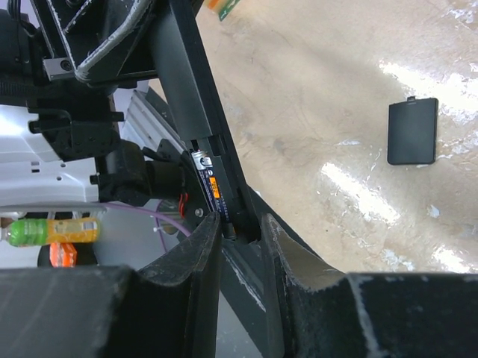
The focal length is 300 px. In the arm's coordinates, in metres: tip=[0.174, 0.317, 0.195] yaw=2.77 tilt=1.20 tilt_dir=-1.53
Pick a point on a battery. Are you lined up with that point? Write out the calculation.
Battery: at (203, 162)
Spot straight below the gripper: (383, 222)
Offset right in the image ~ 0.000 m
Offset up in the image ~ 0.025 m
Image right, in the arm's axes = (cos(yaw), sin(yaw)) = (cos(2.77), sin(2.77)) = (-0.932, 0.363)
Image up, in the arm's axes = (-sin(yaw), cos(yaw)) = (-0.363, -0.932)
Move = offset right * image right + offset up * image up = 0.000 * (-0.932, 0.363) + 0.025 * (-0.363, -0.932) = (-0.009, -0.023) m
Goal = tip + move = (0.174, 0.317) + (-0.009, -0.023) = (0.165, 0.294) m
Distance to move = sqrt((-0.009)**2 + (-0.023)**2) = 0.025 m
Lined up (within 0.02 m)? 0.025 >= 0.02, so no
